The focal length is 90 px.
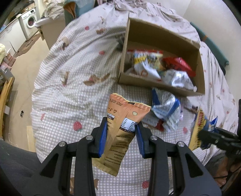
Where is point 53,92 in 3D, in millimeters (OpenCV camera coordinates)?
(-188, -13, 210)

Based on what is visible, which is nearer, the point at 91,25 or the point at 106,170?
the point at 106,170

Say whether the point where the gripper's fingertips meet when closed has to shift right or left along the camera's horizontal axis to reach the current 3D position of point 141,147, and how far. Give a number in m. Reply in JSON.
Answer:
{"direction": "right", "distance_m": 0.019}

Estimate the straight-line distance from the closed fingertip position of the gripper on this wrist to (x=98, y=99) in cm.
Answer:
10.4

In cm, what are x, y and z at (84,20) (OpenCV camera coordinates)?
(-17.1, -35.4, 30.1)

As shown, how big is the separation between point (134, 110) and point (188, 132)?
26.1 cm

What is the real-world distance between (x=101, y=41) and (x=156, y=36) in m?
0.21

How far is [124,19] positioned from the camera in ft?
1.54

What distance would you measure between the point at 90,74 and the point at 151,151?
0.25m

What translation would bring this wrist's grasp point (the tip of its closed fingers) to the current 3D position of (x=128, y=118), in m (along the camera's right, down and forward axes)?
(0.009, -0.009, -0.025)

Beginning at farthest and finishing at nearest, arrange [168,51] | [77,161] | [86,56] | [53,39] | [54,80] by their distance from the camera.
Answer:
[53,39], [168,51], [86,56], [54,80], [77,161]

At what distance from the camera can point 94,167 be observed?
153mm

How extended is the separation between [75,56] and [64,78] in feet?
0.28

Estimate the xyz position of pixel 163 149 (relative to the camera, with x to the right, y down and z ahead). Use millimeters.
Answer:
(34, 42, 60)

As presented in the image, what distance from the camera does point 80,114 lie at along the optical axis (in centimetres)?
20.5

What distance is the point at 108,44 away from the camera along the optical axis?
317 millimetres

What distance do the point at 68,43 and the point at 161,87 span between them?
0.36 m

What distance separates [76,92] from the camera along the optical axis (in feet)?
0.72

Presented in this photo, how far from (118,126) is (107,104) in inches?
4.73

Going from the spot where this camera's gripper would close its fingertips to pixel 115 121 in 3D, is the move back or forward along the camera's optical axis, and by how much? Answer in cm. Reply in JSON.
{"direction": "back", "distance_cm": 2.3}

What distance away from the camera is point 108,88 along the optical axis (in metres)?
0.23

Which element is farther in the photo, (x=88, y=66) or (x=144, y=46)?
(x=144, y=46)

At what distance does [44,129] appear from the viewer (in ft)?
0.50

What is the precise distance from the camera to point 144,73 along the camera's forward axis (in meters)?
0.19

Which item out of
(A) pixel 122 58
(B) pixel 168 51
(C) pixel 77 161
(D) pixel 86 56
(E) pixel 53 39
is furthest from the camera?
(E) pixel 53 39

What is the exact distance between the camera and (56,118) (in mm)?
178

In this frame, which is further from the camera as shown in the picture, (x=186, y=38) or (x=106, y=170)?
(x=186, y=38)
